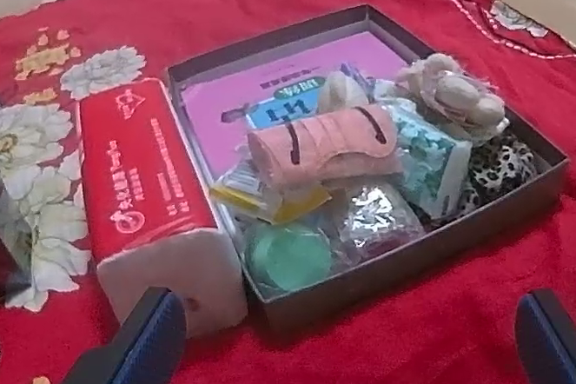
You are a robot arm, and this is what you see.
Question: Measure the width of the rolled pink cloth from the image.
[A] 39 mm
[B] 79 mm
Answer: [A] 39 mm

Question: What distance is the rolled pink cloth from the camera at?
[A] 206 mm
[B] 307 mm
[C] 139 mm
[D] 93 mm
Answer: [B] 307 mm

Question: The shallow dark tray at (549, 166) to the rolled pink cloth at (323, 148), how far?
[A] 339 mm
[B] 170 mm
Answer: [B] 170 mm

